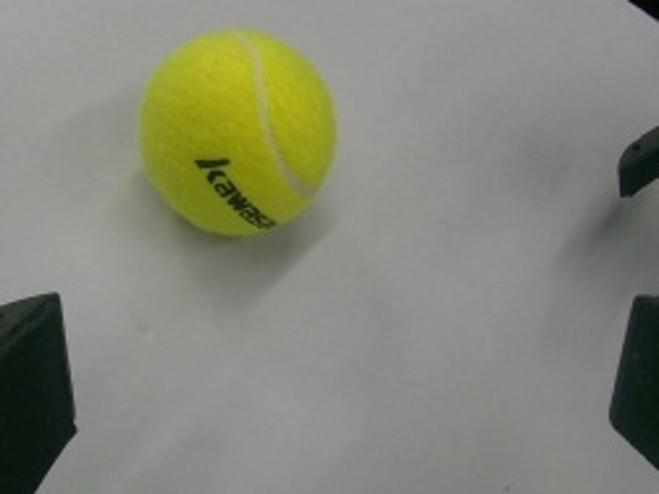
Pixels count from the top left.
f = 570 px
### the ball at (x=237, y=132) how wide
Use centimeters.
about 6.1 centimeters

